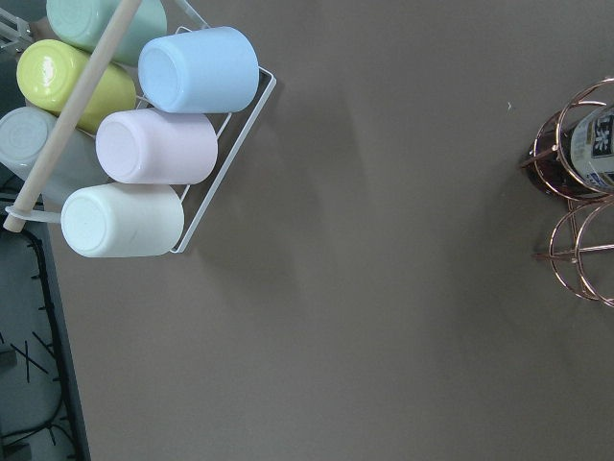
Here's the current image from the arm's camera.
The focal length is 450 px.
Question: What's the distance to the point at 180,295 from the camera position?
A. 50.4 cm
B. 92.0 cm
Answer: A. 50.4 cm

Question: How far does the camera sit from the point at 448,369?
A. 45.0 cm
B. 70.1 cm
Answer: A. 45.0 cm

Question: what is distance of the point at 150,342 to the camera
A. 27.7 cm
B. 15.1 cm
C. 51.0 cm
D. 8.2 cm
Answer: C. 51.0 cm

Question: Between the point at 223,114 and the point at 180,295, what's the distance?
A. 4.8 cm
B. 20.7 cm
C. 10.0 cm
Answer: B. 20.7 cm

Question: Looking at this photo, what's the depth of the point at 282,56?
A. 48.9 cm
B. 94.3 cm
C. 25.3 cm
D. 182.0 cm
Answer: A. 48.9 cm

